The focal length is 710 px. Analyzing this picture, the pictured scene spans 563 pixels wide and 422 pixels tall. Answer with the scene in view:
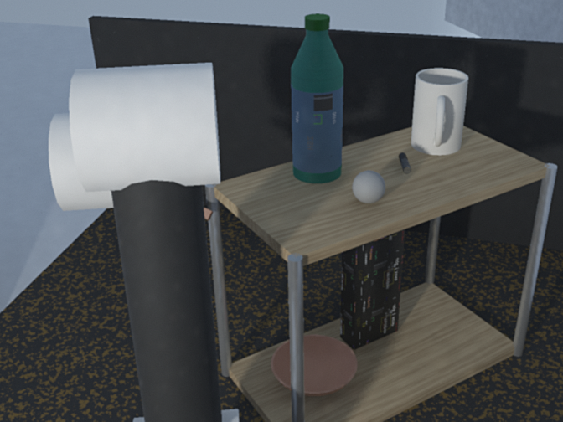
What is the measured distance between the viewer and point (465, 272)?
1291 mm

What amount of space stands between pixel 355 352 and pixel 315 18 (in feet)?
1.694

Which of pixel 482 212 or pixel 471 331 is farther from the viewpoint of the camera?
pixel 482 212

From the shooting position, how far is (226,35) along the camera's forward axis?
133.0 cm

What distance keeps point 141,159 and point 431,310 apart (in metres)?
0.732

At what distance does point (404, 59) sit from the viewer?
1.256m

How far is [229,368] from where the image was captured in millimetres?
1064

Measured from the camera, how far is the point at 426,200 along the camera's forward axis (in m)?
0.867

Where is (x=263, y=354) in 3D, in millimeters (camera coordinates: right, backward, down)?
(-28, -1090, 220)

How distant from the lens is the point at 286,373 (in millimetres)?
1042

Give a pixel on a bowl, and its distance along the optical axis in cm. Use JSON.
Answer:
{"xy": [320, 365], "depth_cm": 105.9}

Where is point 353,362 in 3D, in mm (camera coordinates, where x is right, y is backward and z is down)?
(104, -1033, 221)

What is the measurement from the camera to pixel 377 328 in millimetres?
1099

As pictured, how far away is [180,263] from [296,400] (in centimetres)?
31.3

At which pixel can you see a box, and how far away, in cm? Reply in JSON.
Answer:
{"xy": [371, 290], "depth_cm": 105.4}

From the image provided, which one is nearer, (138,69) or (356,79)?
(138,69)

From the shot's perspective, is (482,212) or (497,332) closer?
(497,332)

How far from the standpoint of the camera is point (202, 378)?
2.263 feet

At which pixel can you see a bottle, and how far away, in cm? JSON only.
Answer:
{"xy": [317, 105], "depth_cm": 85.9}

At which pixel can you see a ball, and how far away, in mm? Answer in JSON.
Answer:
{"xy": [369, 187], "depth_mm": 839}

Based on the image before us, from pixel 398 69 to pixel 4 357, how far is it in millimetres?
818
